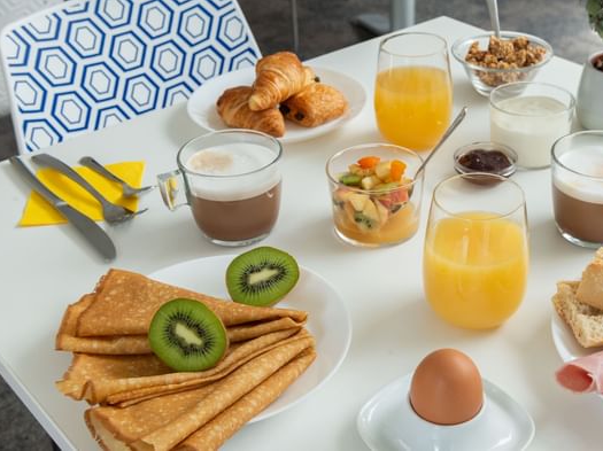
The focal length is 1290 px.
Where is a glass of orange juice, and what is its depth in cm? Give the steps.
Pixel: (476, 250)
Edge pixels: (472, 327), (480, 173)
Size in the image = √((480 − 472)² + (327 − 173)²) = 154 px
Physical size ≈ 10.9 cm
Distance from the camera = focal length × physical size ÷ size in the image = 1290 × 10.9 ÷ 154 = 91.3 cm
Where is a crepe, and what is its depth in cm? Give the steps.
Pixel: (139, 305)
Edge pixels: (61, 321), (304, 312)
Size in the image = √((304 − 61)² + (321 − 312)²) = 243 px
Physical size ≈ 16.9 cm
Distance from the camera = focal length × physical size ÷ size in the image = 1290 × 16.9 ÷ 243 = 89.7 cm
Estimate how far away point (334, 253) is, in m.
1.04
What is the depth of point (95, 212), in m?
1.09
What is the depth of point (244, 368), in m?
0.85
